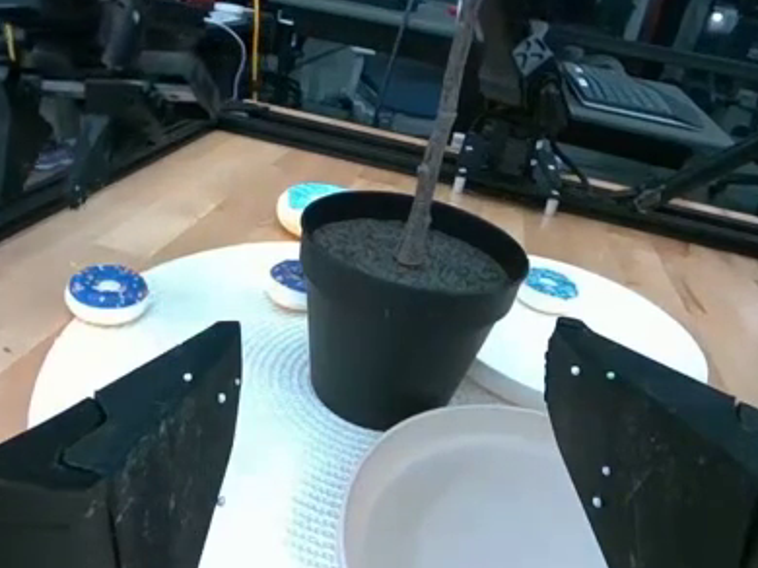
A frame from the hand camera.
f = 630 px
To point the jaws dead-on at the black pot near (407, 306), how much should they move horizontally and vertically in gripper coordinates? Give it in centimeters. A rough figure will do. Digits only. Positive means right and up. (+2, -7)
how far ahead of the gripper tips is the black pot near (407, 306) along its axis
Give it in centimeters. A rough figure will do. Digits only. 17
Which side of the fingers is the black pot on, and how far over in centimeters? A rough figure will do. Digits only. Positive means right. +2
